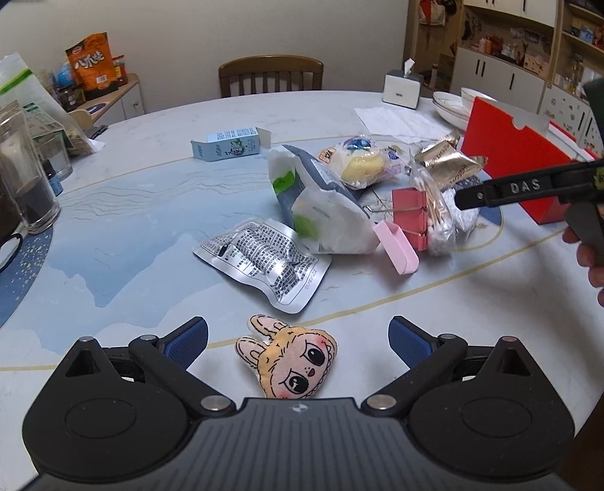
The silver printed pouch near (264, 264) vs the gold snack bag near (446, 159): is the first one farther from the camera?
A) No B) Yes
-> A
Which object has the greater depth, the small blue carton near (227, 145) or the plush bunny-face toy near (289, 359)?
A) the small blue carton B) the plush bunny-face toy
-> A
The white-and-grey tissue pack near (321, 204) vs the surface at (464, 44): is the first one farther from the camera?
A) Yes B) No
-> B
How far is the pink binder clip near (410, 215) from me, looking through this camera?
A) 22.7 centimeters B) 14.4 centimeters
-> A
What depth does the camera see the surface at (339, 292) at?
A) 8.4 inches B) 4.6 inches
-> A
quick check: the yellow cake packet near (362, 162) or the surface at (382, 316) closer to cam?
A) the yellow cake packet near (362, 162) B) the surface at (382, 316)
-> B
